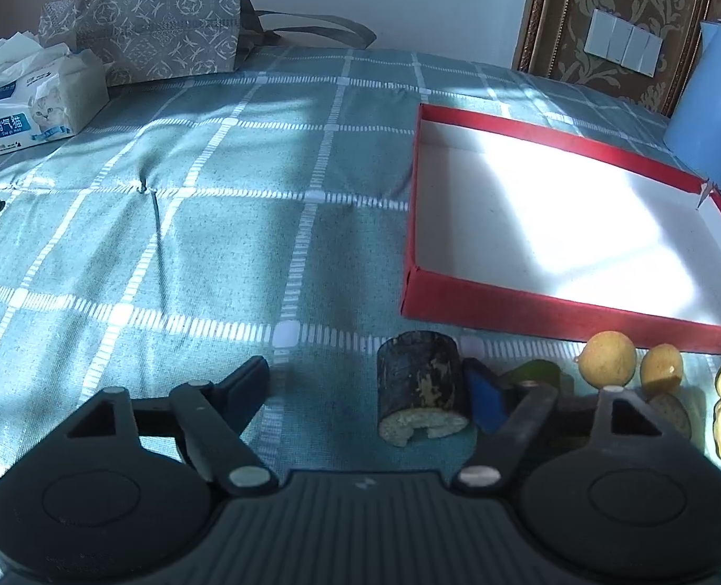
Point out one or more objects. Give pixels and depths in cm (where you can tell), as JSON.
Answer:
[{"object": "patterned paper bag", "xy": [152, 31], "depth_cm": 33.0}, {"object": "dark eggplant chunk", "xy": [421, 388], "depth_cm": 13.3}, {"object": "red tray", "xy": [413, 293], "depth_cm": 17.4}, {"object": "tissue pack", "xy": [41, 99]}]

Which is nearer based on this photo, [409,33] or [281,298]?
[281,298]

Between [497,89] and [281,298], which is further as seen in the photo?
[497,89]

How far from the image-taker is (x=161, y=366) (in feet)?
0.521

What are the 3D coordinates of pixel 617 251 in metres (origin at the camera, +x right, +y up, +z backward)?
(0.181, 0.027, -0.233)

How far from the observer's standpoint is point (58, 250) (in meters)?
0.198

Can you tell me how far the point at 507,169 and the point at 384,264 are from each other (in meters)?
0.144

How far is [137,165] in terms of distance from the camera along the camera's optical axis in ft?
0.843

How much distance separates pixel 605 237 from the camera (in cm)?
24.0

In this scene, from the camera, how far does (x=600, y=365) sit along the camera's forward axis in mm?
157

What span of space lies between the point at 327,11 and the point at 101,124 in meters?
0.441

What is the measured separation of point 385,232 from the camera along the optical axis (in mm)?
227

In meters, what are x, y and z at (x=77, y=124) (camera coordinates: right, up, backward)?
(-0.285, 0.163, -0.289)

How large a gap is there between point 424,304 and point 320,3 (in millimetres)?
614

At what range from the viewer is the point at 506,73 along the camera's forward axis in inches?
18.86

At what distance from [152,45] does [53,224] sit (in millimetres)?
266

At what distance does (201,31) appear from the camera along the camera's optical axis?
1.139ft
